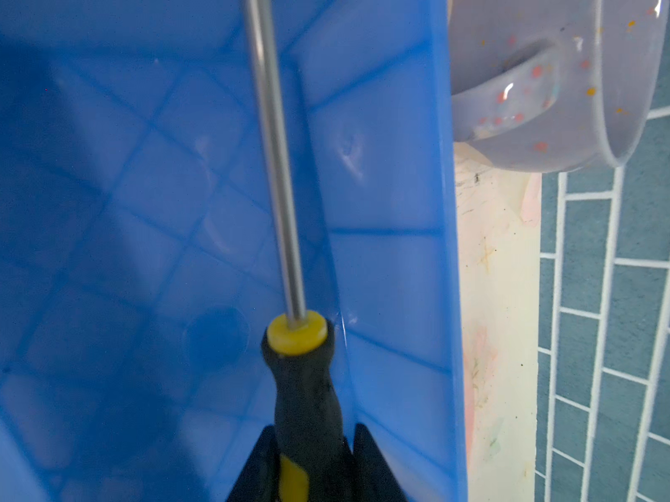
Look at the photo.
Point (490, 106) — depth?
roughly 10.1 cm
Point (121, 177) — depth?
roughly 8.1 cm
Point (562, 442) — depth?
roughly 39.8 cm
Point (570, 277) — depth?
roughly 31.4 cm
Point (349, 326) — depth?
roughly 14.2 cm
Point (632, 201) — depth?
roughly 25.9 cm
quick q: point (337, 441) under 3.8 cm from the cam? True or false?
false
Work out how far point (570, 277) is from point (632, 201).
roughly 8.5 cm
